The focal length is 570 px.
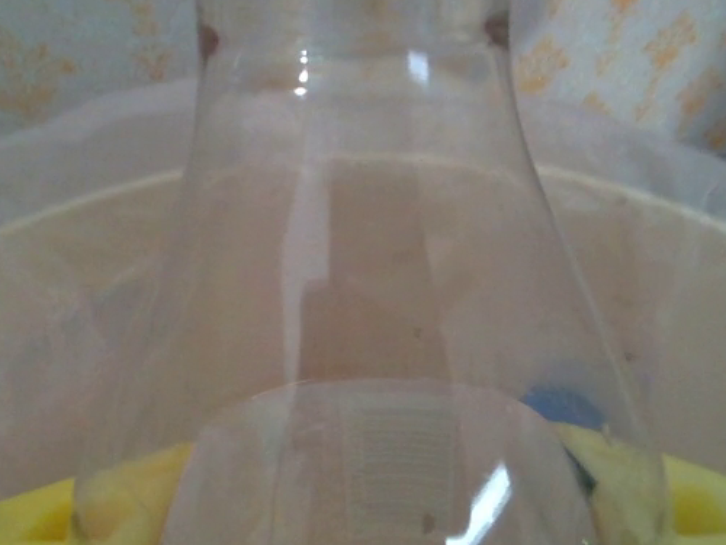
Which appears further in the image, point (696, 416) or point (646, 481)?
point (696, 416)

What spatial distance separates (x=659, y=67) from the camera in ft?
1.646

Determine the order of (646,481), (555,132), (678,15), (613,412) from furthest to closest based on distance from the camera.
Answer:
1. (678,15)
2. (555,132)
3. (613,412)
4. (646,481)

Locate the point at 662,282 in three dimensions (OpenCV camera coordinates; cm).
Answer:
(7.7, 0.3, 14.5)

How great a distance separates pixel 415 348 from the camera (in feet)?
0.397

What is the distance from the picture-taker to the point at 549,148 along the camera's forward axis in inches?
5.64

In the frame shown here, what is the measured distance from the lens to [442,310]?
0.122m

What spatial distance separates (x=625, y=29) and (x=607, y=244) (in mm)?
389

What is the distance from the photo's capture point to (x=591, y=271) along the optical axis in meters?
0.156

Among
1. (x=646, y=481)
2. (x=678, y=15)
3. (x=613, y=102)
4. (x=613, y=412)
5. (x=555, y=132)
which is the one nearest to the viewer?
(x=646, y=481)

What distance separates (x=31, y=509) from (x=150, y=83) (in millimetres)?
311

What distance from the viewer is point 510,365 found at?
0.400 ft

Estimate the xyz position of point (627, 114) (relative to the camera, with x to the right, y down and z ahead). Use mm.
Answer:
(253, -151, 532)

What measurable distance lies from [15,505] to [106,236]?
74 millimetres

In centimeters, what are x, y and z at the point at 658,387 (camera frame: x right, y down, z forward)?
(8.4, 3.3, 16.3)

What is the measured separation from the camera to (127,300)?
0.148 m

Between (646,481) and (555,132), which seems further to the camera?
(555,132)

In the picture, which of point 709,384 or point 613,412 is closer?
point 613,412

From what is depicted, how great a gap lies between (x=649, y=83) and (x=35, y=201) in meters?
0.540

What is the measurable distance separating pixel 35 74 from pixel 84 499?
30.4 centimetres

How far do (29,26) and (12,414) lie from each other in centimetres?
23.6

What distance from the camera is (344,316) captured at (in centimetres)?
12.0

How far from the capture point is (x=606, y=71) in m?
0.479
